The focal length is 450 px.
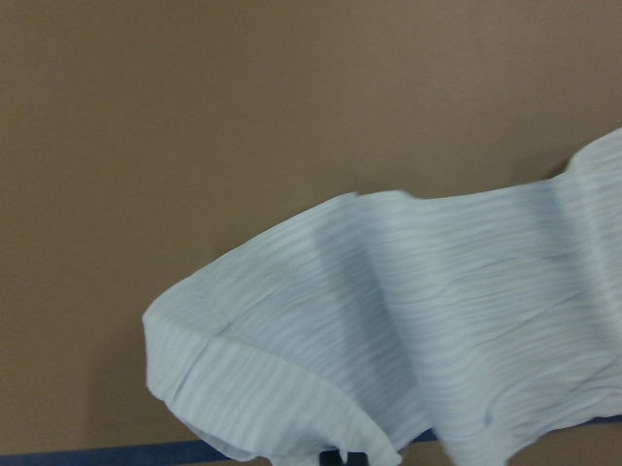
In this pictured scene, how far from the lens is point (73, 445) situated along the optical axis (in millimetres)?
191

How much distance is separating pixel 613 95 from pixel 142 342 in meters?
0.287

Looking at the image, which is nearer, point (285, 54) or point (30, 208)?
point (30, 208)

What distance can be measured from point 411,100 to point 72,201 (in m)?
0.169

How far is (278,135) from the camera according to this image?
0.716 feet

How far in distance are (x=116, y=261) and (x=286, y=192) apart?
83 mm

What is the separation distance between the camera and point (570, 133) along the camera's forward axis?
252 millimetres

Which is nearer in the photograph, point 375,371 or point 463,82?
point 375,371

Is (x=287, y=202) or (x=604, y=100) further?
(x=604, y=100)

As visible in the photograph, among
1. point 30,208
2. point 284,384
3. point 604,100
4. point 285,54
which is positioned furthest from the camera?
point 604,100

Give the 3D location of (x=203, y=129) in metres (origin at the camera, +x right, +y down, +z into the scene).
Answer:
(-0.050, -0.050, 0.211)

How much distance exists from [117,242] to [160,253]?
1.9 centimetres

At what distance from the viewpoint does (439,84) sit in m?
0.237

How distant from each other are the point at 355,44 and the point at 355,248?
10.4cm

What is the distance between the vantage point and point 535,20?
25.2 cm

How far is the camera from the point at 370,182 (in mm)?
226

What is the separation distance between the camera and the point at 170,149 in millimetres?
208

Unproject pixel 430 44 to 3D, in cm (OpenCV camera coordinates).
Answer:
(6.2, -10.1, 23.7)

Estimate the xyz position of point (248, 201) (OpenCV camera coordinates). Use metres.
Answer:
(-0.030, -0.016, 0.213)

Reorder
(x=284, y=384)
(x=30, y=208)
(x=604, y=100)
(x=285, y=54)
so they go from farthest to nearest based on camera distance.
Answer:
(x=604, y=100), (x=285, y=54), (x=30, y=208), (x=284, y=384)

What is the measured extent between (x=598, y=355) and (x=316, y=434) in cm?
17.2

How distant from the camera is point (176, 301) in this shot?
0.642 feet

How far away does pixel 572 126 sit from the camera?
253 mm
